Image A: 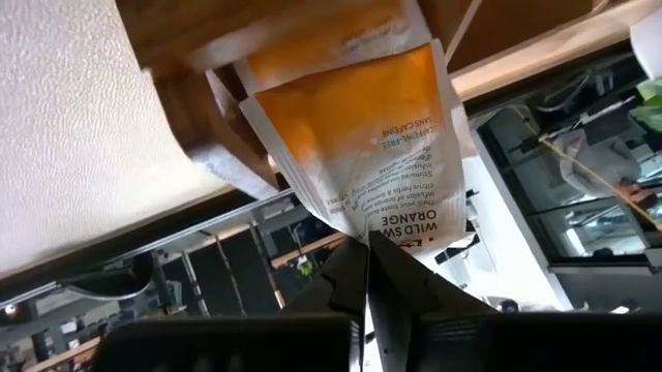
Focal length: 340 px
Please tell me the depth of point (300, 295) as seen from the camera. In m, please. 0.07 meters.
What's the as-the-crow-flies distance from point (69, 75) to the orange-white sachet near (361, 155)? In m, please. 0.11 meters.
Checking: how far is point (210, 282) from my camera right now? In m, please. 3.75 meters.
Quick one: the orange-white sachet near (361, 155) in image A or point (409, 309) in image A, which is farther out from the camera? The orange-white sachet near (361, 155) in image A.
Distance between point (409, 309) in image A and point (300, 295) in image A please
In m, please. 0.02 meters.
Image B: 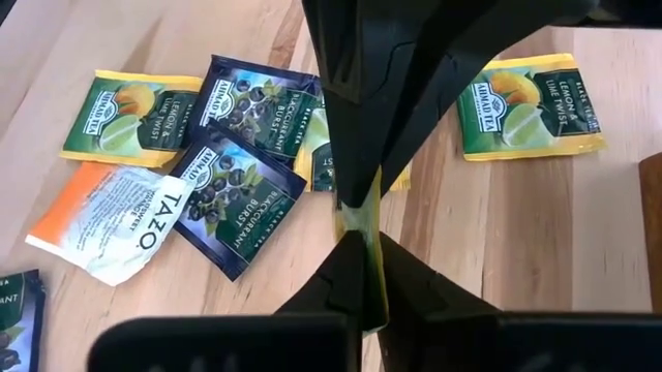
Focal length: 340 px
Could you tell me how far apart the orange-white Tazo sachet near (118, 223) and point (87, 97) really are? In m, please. 0.10 meters.
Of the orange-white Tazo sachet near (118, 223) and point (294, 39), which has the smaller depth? The orange-white Tazo sachet near (118, 223).
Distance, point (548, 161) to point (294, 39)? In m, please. 0.18 meters.
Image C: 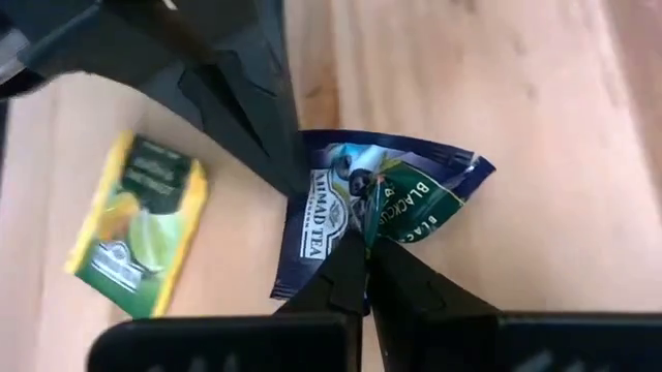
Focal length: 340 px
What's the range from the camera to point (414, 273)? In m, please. 0.07 meters.
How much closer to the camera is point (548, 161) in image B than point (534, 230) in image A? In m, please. 3.29 meters.
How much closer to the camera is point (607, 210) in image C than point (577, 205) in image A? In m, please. 2.91 meters.
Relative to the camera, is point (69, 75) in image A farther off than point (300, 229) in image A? No.
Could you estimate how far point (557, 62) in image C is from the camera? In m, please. 0.11 meters.
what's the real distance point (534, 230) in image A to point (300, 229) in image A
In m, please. 2.43 meters.
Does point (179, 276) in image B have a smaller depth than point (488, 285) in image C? No.
